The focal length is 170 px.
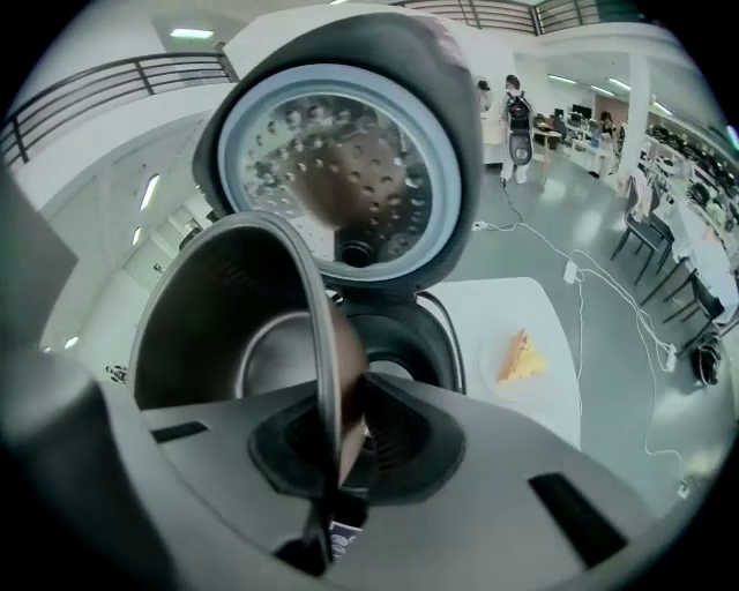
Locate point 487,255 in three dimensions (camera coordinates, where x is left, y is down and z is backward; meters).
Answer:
(-1.041, -0.307, -1.319)

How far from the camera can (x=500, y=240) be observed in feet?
4.456

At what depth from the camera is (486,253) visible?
1338 millimetres

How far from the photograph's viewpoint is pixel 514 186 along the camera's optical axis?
1.771 meters

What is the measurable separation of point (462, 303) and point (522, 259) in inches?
52.44

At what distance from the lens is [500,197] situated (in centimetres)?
171.5

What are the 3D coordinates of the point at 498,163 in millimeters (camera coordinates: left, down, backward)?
(-2224, -2177, -2146)

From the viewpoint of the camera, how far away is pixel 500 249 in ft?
4.273

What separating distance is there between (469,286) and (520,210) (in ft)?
6.527

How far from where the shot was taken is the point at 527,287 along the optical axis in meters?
0.367

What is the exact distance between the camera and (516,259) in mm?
1195

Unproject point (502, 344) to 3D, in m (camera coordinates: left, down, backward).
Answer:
(-0.304, 0.121, -0.325)

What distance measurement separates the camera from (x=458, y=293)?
0.444m

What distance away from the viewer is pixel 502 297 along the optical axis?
38.5cm
